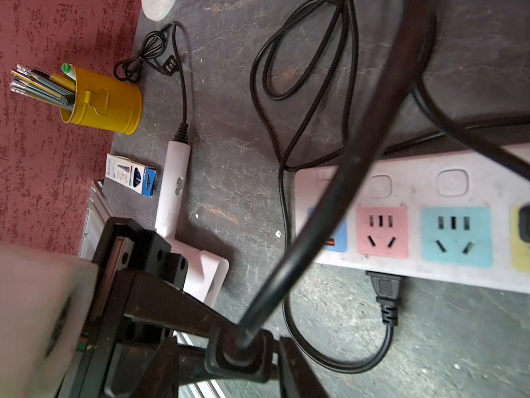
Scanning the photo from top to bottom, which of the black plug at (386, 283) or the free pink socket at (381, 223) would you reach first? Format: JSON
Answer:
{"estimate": "the free pink socket"}
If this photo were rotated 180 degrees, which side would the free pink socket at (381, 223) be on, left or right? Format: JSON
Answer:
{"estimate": "left"}
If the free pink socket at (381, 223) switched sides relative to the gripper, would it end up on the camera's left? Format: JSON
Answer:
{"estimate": "yes"}
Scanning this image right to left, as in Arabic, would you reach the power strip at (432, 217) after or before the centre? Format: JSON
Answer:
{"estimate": "before"}
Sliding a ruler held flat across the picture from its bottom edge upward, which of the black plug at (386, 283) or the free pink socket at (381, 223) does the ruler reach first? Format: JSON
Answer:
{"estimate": "the black plug"}
